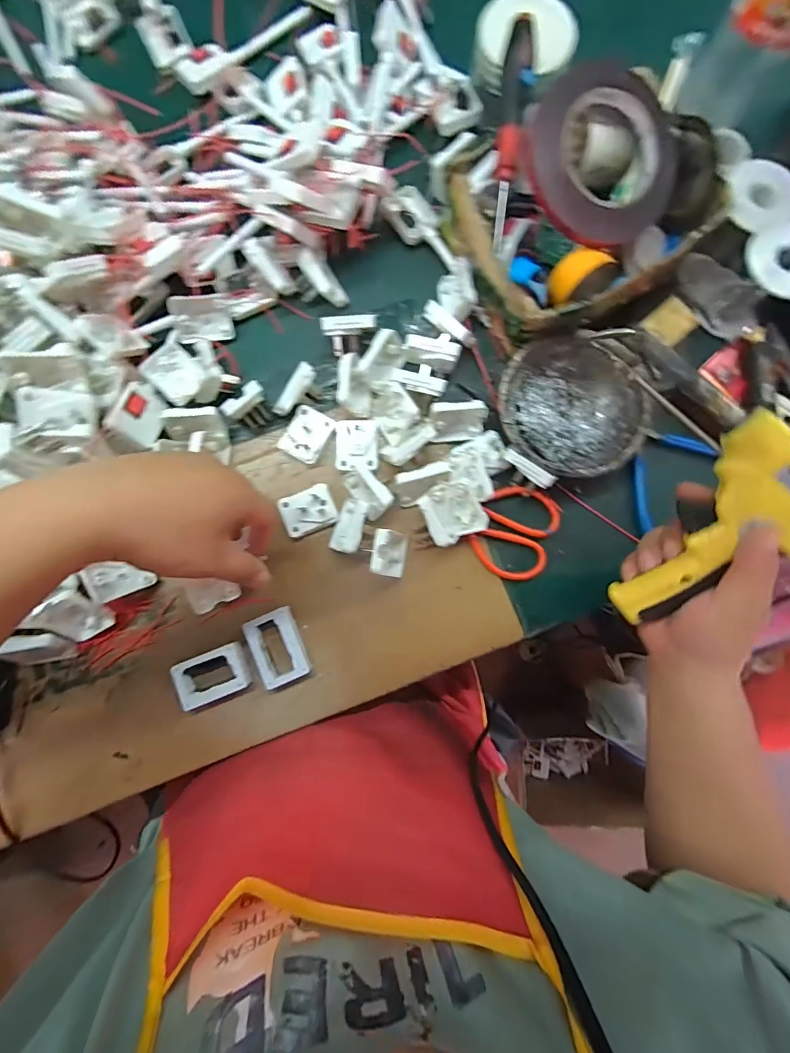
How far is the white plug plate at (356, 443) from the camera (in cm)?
39.6
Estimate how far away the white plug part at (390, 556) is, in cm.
36.7
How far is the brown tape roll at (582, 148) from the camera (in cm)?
34.6
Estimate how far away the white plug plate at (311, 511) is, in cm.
38.7
